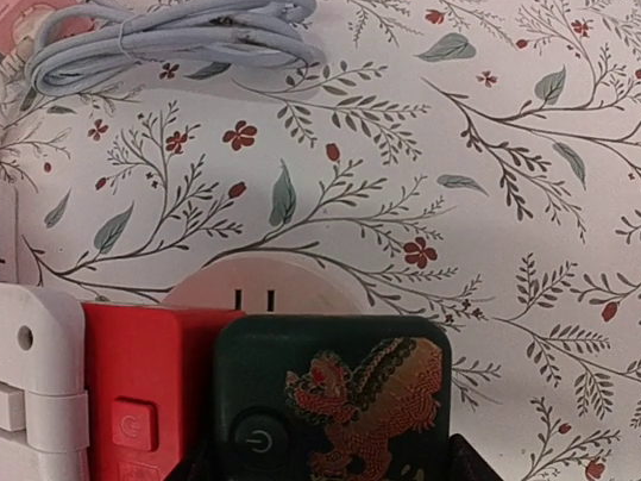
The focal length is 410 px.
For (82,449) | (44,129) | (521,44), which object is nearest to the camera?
(82,449)

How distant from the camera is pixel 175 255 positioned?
18.9 centimetres

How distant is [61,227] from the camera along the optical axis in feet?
0.66

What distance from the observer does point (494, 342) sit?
0.17m

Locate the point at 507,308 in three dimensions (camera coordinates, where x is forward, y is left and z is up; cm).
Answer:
(16.8, -8.4, -3.0)

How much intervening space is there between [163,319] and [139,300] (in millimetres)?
110

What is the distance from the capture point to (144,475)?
8.3cm

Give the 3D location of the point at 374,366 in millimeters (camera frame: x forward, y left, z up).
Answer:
(87, -12, -28)

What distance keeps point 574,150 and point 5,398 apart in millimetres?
249

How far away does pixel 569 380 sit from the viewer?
0.516 ft

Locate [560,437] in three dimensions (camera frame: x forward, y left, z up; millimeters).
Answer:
(152, -113, -92)

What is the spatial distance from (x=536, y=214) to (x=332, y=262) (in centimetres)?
10.0

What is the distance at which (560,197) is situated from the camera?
175 mm

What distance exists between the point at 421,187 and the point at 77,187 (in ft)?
0.62

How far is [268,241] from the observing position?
186 millimetres

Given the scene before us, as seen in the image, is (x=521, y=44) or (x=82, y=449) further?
(x=521, y=44)

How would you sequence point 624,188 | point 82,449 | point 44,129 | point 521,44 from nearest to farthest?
point 82,449 → point 624,188 → point 521,44 → point 44,129

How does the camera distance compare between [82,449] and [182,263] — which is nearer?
[82,449]

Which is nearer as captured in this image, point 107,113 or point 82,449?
point 82,449

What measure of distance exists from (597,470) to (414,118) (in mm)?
201

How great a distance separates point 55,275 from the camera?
0.20m

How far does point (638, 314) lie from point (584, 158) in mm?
85

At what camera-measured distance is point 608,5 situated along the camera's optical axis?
0.642 ft
